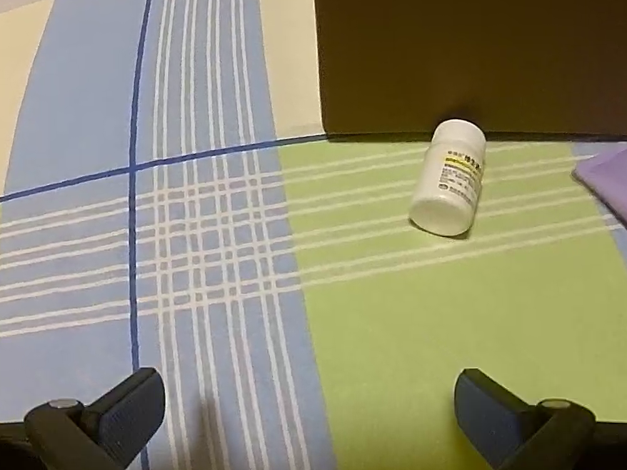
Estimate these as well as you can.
Query: After spinning the image a full circle, would the brown open-topped box at (500, 23) lie right or left of centre?
Result: right
Query: Would the small white pill bottle at (445, 197) have to move rightward in the picture to reach its centre?
Result: no
